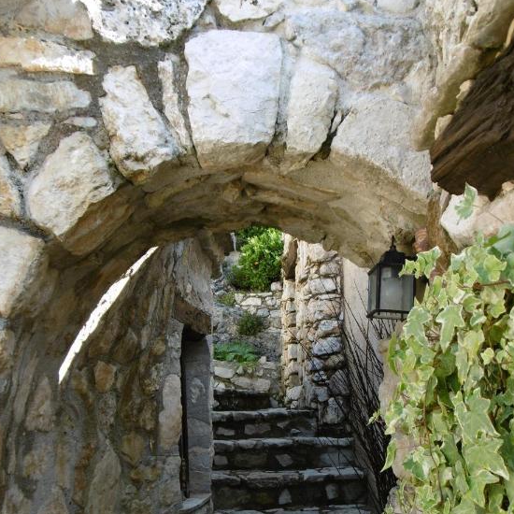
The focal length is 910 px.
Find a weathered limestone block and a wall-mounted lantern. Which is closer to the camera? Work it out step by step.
Weathered limestone block: at (233, 94), depth ≈ 309.5 cm
Wall-mounted lantern: at (390, 289), depth ≈ 341.8 cm
Compare the depths: 309.5 < 341.8
Answer: weathered limestone block
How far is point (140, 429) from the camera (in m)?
4.51
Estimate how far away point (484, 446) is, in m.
2.29
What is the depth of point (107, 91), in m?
3.08
